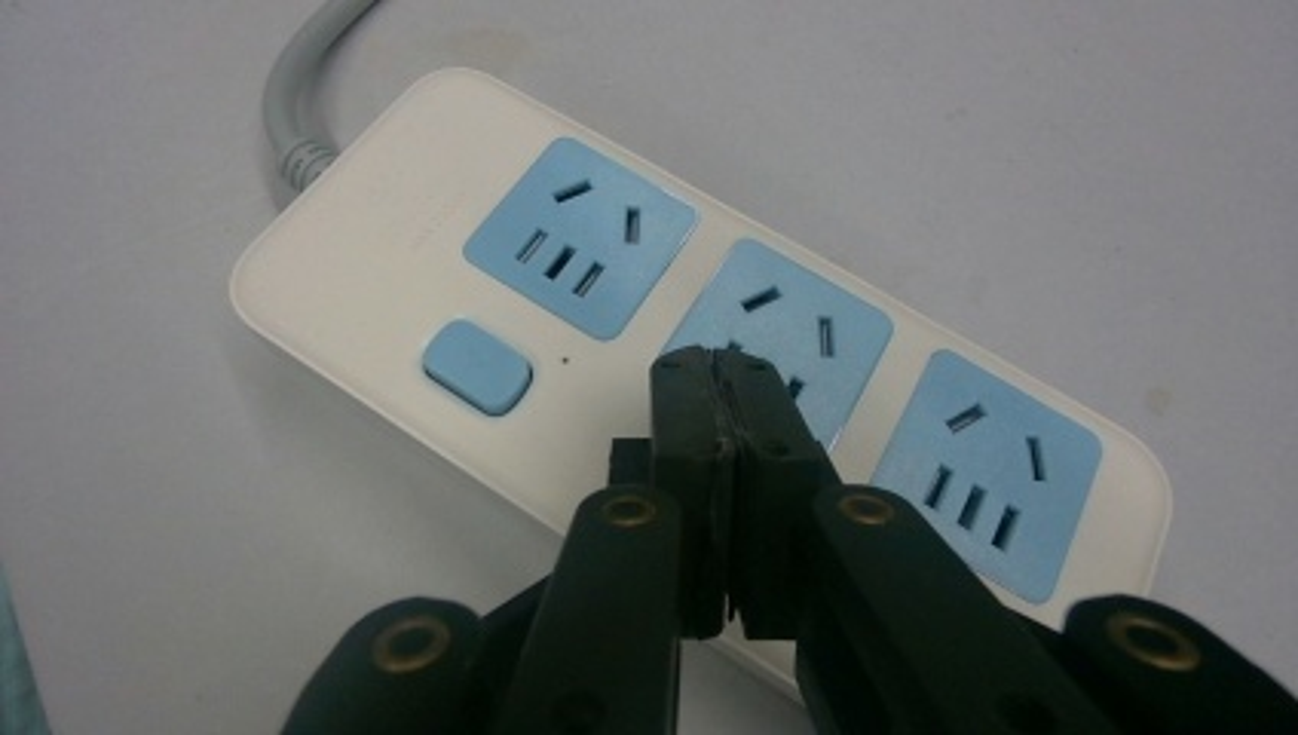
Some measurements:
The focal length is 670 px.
> in camera coordinates (x right, y down, z forward), what is the position of the power strip? use metres.
(-0.028, -0.019, 0.122)
> With the camera at the origin and axes x right, y down, z forward, what are the coordinates of the blue switch in metres?
(-0.029, 0.000, 0.114)
